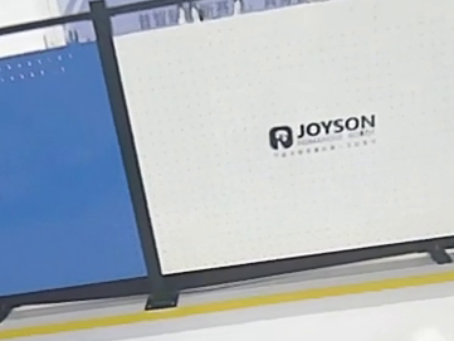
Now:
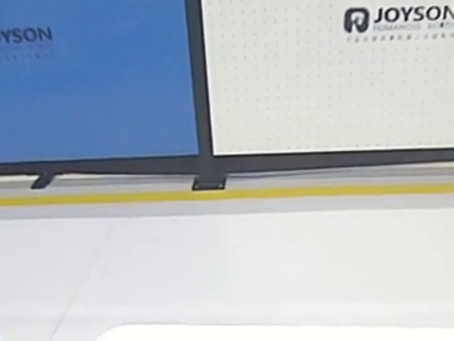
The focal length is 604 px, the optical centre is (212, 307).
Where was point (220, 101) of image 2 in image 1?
[163, 224]
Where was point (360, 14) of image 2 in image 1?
[283, 132]
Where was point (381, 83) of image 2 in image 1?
[313, 192]
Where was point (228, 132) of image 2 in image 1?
[173, 252]
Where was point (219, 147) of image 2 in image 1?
[167, 267]
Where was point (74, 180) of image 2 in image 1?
[31, 311]
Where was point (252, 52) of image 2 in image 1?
[186, 176]
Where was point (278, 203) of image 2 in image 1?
[227, 315]
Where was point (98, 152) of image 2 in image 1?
[50, 282]
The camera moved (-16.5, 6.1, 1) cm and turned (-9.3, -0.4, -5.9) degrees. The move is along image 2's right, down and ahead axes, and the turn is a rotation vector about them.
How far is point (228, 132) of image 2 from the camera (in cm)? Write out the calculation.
In image 1: (173, 252)
Lens distortion: small
Corrected for the turn = (173, 252) rotated by (9.3, 0.4, 5.9) degrees = (187, 147)
Shift in x = 187 - 228 = -41 px
Pixels from centre = 187 - 212 = -25 px
Depth = (focal length * move right - pixels from centre * move ahead) / shift = (604 * (-16.5) - (-25) * 1) / (-41) = (-9966 - (-25)) / (-41) = -9941 / (-41) = 242.5 cm
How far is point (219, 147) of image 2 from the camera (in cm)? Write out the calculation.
In image 1: (167, 267)
Lens distortion: small
Corrected for the turn = (167, 267) rotated by (9.3, 0.4, 5.9) degrees = (180, 162)
Shift in x = 180 - 219 = -39 px
Pixels from centre = 180 - 212 = -32 px
Depth = (focal length * move right - pixels from centre * move ahead) / shift = (604 * (-16.5) - (-32) * 1) / (-39) = (-9966 - (-32)) / (-39) = -9934 / (-39) = 254.7 cm
